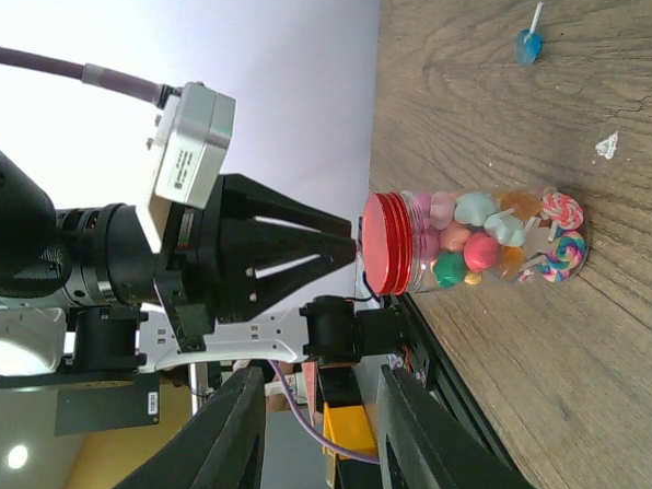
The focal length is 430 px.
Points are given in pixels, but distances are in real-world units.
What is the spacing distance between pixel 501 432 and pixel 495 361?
60 millimetres

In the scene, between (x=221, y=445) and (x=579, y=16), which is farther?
(x=579, y=16)

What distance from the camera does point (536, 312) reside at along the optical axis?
31.2 cm

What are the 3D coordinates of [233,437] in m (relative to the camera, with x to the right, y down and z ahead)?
(-0.015, 0.031, 0.068)

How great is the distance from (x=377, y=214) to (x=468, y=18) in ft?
0.817

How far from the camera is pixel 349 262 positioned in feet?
0.820

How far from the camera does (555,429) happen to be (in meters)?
0.299

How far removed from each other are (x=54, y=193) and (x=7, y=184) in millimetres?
650

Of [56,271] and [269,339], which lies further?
[269,339]

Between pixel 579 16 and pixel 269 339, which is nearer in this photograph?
pixel 579 16

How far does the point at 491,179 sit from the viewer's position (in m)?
0.361

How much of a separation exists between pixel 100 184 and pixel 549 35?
70.2cm

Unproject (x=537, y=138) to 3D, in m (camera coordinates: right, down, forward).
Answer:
(0.148, -0.074, 0.299)

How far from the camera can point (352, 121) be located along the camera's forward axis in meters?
0.761

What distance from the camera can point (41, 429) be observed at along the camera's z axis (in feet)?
10.396

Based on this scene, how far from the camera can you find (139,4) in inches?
25.09

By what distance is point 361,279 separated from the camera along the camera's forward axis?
2.749 feet

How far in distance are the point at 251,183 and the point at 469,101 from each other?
24.3cm

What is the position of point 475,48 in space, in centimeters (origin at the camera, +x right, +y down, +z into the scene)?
(13.1, -17.2, 37.3)

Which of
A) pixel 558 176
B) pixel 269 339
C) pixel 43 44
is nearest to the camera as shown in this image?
pixel 558 176

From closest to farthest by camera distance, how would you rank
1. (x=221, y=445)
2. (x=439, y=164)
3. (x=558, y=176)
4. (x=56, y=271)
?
(x=221, y=445) → (x=56, y=271) → (x=558, y=176) → (x=439, y=164)

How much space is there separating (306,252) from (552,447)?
0.228 m

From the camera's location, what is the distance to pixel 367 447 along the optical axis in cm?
78.8
